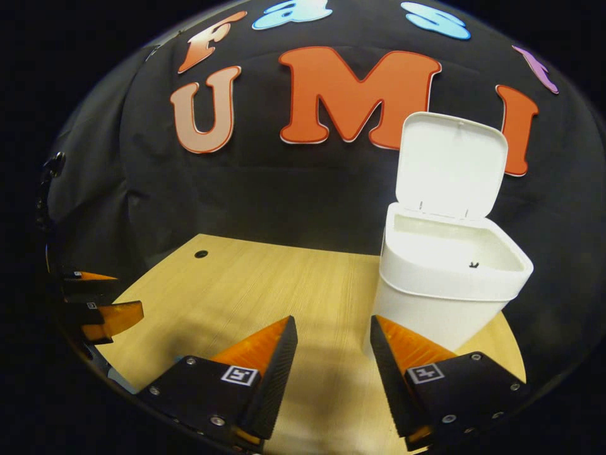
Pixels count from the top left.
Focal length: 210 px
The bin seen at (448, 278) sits 151 mm from the camera.
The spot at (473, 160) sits 223 mm from the camera.
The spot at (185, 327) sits 391 mm from the camera.
